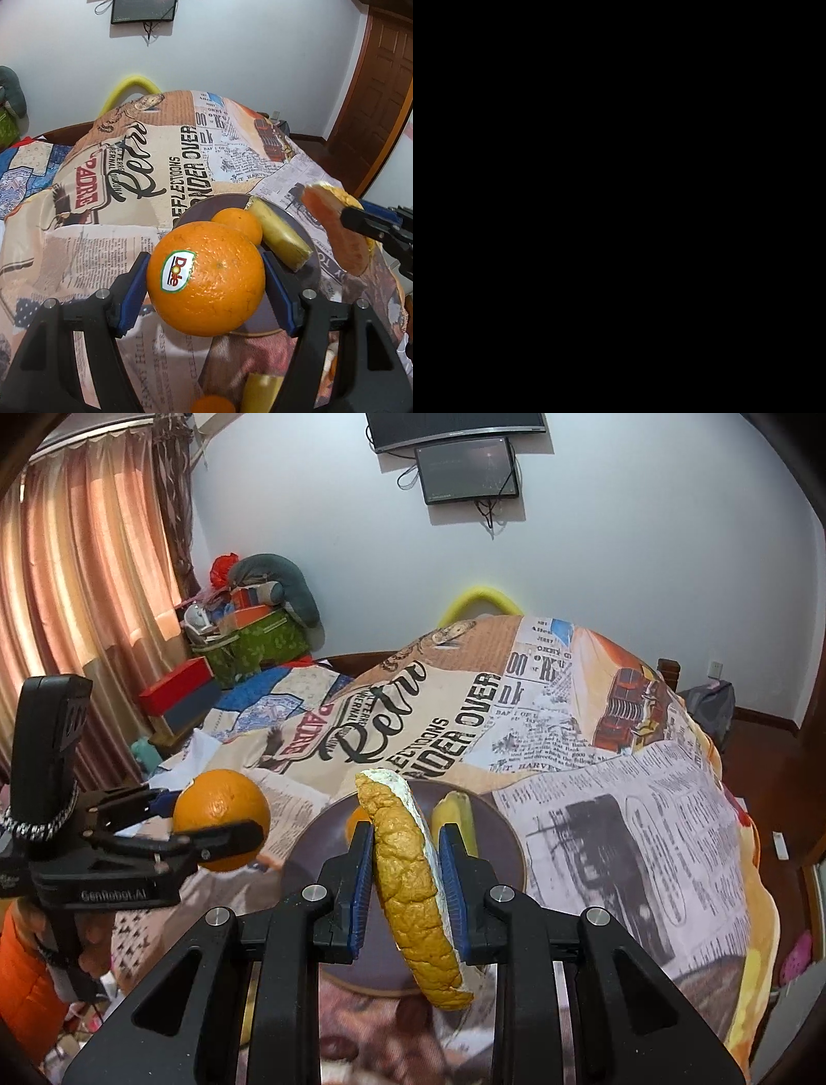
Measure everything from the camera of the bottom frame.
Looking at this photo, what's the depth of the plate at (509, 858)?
8.6 in, roughly.
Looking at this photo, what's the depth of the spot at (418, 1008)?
5.7 in, roughly.
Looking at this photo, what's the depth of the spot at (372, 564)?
52.6 in, roughly.
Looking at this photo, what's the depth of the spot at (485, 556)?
45.3 in, roughly.
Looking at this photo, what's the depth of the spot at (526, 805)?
10.6 in, roughly.
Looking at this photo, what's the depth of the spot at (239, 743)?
17.7 in, roughly.
